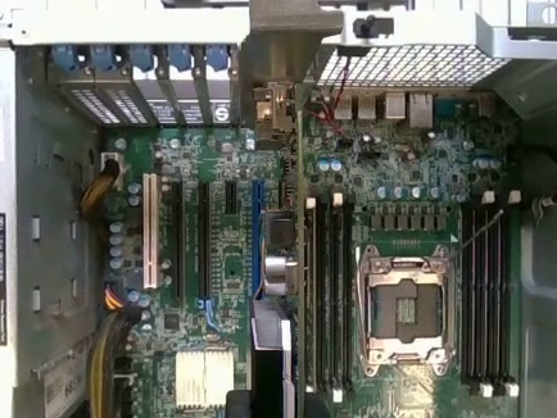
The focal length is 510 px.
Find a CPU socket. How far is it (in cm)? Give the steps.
Pixel: (406, 291)
Opposite edges: (405, 257), (405, 362)
Size in pixels = 362 - 257 = 105 px
Actual size: about 8.2 cm
Depth = focal length * actual size / size in pixels = 510 * 8.2 / 105 = 39.8 cm
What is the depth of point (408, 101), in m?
0.36
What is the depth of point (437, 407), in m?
0.40
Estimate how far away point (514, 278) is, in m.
0.40
